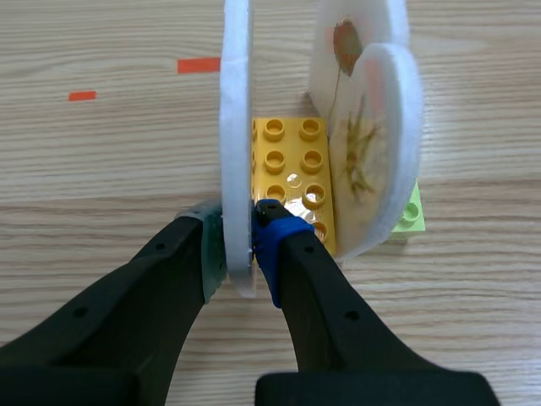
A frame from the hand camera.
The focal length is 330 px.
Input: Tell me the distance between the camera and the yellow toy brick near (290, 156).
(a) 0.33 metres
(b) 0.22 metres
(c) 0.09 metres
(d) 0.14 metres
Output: d
